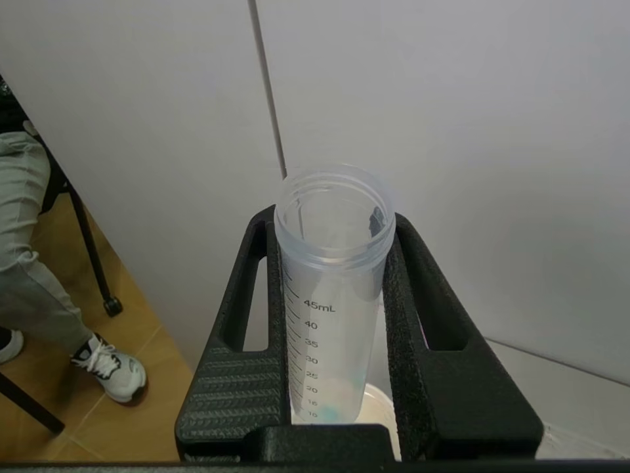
Question: I want to know how far the point at (602, 142) is from the camera. [m] Number only.
Answer: 0.254

Question: Let me know whether the point at (260, 97) is farther from the camera than 0.5m. (yes/no)
Answer: no

Question: The point at (52, 449) is less than 3m from camera, true? (yes/no)
Answer: yes

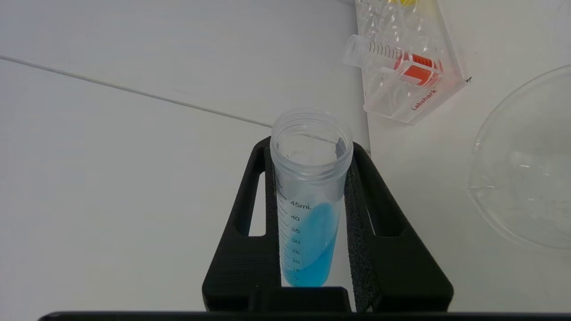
Question: I want to know how far the blue-pigment test tube at pixel (308, 195) is from the camera. [m] Number only.
Answer: 0.113

Question: Let me know whether the point at (179, 60) is farther from the camera than 1m. (yes/no)
Answer: no

Question: The point at (498, 70) is less than 0.7m from camera, true? (yes/no)
Answer: yes

